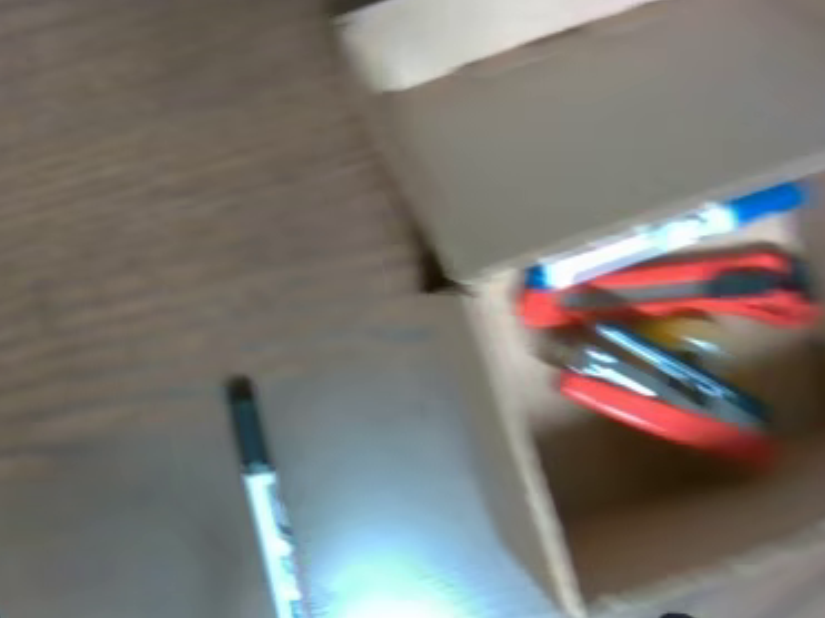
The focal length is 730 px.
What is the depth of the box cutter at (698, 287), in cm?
37.1
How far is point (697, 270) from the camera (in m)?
0.351
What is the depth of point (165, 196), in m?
0.348
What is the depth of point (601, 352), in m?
0.331
